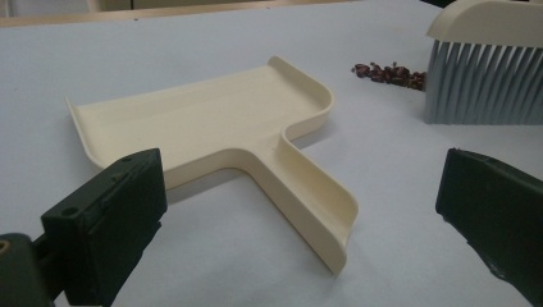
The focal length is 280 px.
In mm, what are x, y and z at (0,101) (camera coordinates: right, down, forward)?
(-188, -36, 191)

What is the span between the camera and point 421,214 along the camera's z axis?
0.165 metres

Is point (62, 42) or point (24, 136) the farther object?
point (62, 42)

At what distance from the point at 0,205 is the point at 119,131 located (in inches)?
2.77

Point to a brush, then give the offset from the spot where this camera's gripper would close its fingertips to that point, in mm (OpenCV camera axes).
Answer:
[487,70], offset (168, -76, 114)

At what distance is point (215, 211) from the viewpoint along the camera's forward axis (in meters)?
0.148

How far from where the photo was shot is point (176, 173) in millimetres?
150

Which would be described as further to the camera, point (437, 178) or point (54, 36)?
point (54, 36)

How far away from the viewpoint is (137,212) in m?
0.076

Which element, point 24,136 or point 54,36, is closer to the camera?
point 24,136

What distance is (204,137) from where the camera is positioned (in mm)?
188

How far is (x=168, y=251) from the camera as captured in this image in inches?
5.06

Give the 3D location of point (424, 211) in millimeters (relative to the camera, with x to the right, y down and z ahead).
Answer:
(92, 35, 167)

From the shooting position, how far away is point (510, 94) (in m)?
0.237

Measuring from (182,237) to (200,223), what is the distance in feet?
0.037

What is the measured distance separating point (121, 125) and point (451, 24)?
0.249 meters

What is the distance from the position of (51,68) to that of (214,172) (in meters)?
0.183

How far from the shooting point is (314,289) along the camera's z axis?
0.124m
